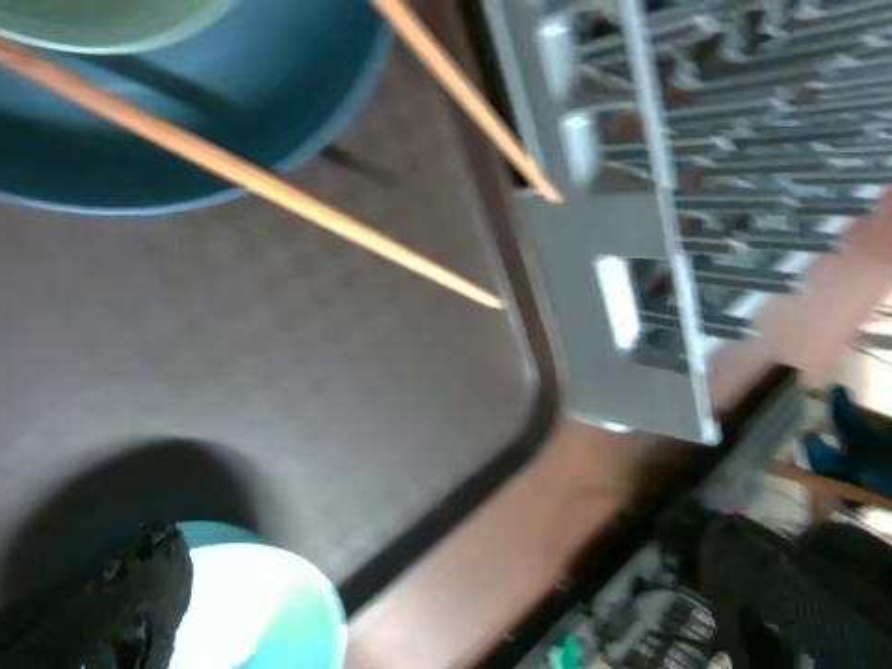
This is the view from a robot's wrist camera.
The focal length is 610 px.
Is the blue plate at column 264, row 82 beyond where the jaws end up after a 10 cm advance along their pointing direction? Yes
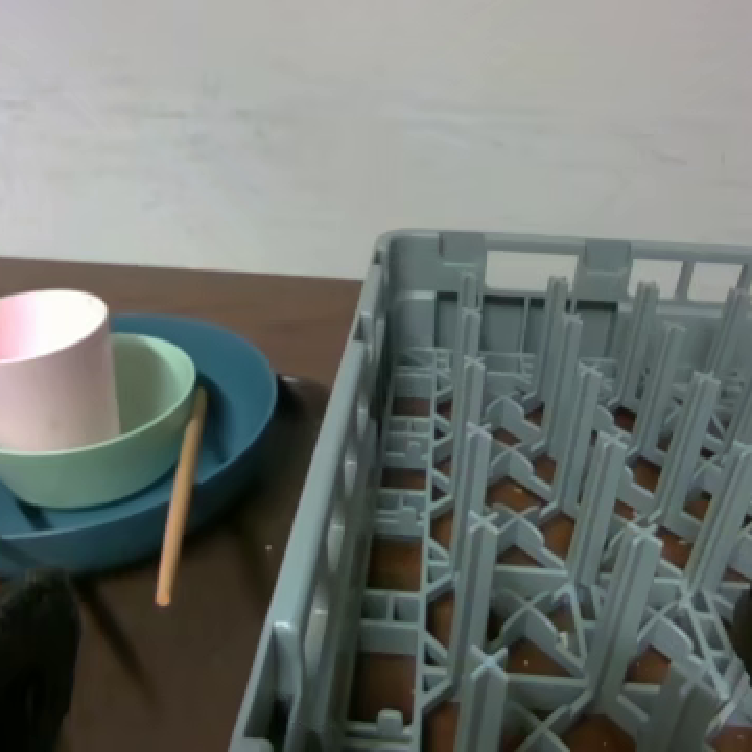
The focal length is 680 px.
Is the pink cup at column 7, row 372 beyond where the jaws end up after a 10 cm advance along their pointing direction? Yes
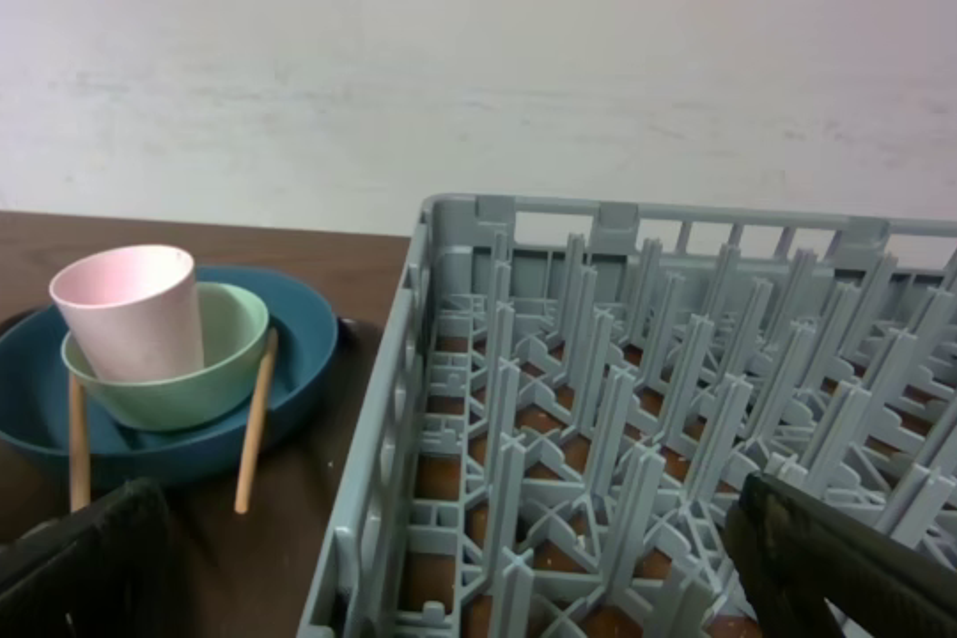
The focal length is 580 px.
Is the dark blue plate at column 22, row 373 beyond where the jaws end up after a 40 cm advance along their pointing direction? No
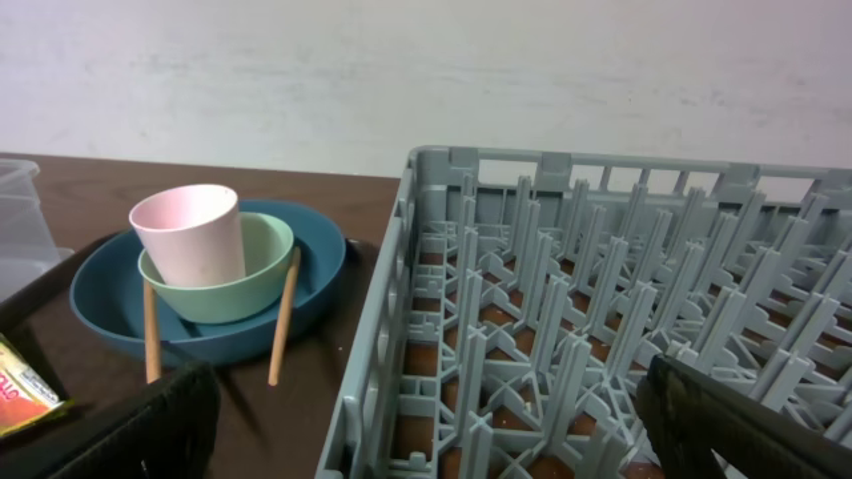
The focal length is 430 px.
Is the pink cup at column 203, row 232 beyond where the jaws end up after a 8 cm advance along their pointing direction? Yes
